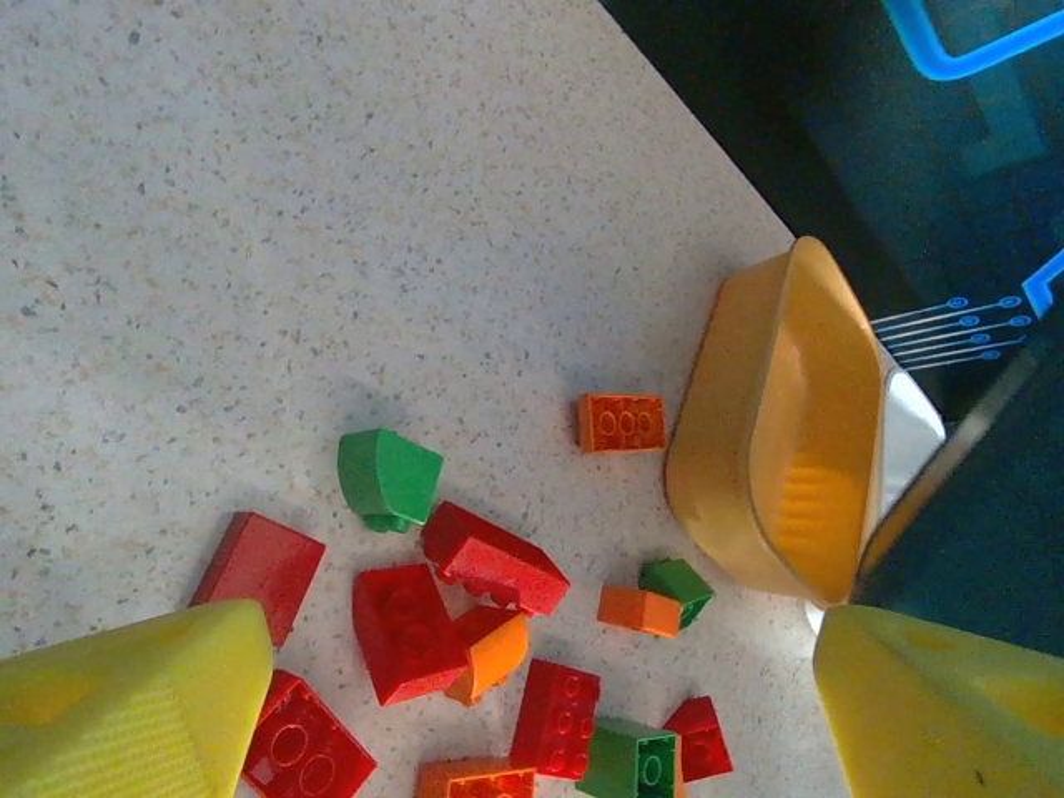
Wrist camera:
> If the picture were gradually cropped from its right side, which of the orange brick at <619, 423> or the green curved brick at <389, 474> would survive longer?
The green curved brick.
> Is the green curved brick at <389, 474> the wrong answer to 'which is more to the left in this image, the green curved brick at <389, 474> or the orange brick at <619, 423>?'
No.
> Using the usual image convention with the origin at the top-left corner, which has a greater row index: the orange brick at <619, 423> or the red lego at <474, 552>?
The red lego.
